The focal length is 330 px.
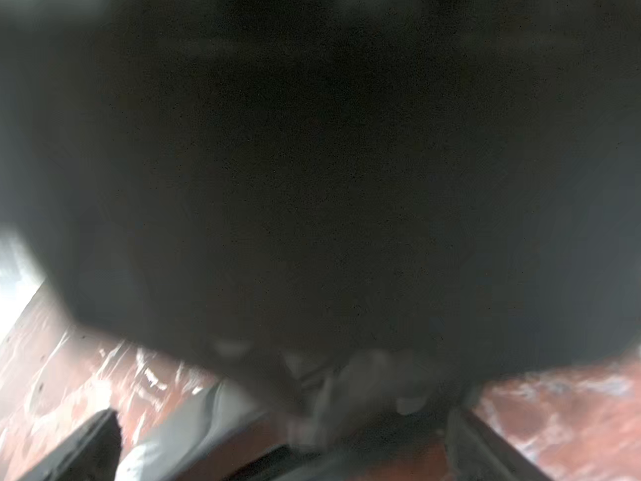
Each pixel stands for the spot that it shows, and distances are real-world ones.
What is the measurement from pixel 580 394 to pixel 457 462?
0.132 feet

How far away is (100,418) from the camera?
0.081m

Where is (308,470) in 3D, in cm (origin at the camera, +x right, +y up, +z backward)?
(-0.5, -8.3, -13.1)

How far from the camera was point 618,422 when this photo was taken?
9.7 cm

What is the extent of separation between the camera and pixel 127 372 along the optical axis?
230 mm

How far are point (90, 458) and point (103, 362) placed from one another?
0.728 ft

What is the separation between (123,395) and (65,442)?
17.5cm

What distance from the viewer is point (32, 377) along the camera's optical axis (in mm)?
320

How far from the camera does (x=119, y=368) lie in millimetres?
240

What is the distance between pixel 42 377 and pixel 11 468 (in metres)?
0.077

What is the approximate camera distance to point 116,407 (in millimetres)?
216

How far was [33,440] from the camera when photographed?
25.4cm

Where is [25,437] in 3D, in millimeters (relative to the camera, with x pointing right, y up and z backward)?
(-254, -158, -265)

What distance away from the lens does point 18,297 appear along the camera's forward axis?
1.575 feet

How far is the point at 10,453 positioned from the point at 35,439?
0.125 ft

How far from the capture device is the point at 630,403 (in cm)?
9.8

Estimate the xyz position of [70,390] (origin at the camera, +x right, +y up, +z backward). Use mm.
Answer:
(-211, -118, -262)
